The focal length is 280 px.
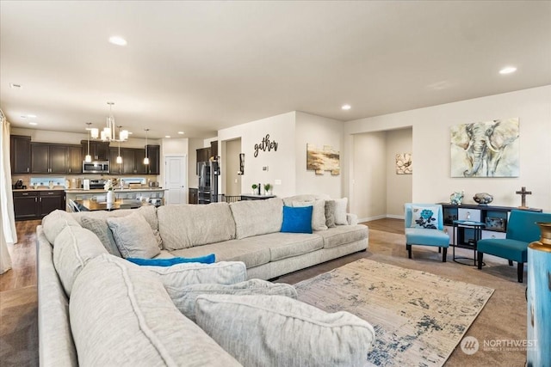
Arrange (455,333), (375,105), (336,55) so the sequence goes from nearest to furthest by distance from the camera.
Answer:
(455,333) < (336,55) < (375,105)

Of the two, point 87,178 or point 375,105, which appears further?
point 87,178

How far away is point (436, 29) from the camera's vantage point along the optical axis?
2.67 m

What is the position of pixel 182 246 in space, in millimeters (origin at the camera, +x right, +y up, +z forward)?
(-1009, -679, 2992)

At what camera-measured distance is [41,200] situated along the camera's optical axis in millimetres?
7762

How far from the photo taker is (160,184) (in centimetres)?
1002

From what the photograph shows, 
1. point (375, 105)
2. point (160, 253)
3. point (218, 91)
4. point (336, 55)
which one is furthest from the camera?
point (375, 105)

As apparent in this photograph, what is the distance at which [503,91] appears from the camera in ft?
15.0

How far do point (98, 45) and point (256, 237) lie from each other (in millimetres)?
2795

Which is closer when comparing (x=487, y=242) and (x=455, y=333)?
(x=455, y=333)

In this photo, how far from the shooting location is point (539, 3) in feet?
7.43

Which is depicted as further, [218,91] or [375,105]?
[375,105]

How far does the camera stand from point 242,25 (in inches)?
102

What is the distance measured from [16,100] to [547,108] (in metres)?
8.97

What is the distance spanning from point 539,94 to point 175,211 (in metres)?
5.70

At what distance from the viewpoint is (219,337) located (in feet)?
2.38

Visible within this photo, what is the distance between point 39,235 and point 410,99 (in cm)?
551

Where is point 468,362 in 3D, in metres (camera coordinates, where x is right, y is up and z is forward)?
(1.31, -1.21, 1.87)

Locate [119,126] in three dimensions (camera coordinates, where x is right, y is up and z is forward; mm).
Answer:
(-4246, 1544, 7523)

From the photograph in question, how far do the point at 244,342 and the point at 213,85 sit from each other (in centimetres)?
412

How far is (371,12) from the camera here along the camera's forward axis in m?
2.39

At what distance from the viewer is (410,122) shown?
5844mm

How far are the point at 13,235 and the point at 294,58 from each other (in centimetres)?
601
